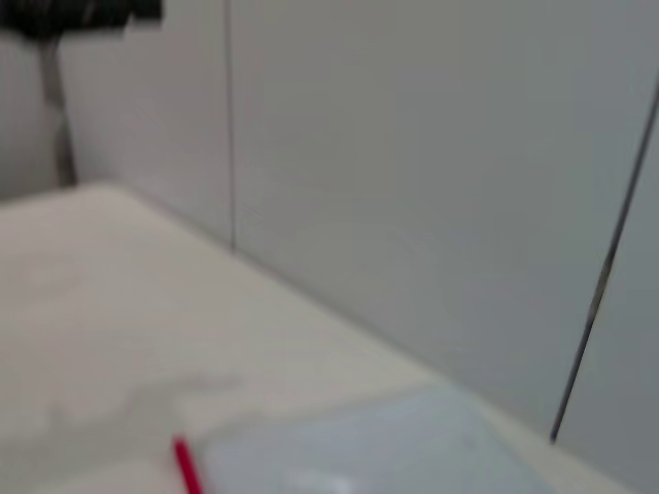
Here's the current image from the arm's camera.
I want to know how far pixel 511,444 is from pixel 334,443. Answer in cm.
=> That's roughly 13.5 centimeters.
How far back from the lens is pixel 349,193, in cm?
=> Estimated at 56.0 centimeters.
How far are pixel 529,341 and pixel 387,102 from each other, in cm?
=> Straight line: 21.6 centimeters.
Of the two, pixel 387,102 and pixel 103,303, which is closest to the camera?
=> Looks like pixel 387,102.
